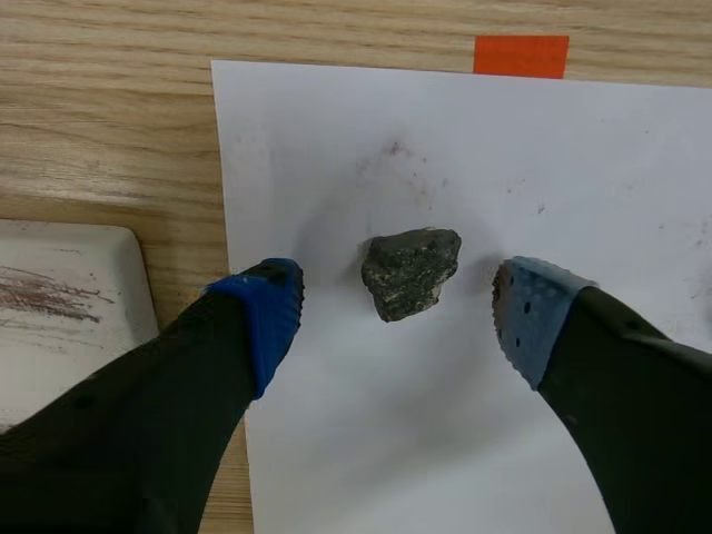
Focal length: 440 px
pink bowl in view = No
the spot at pixel (240, 169) depth value = 10.8 centimetres
farther from camera (the white paper at (502, 444) vs the spot at pixel (95, 327)) = The white paper at (502, 444)
depth of the spot at pixel (289, 102) = 10.1 centimetres
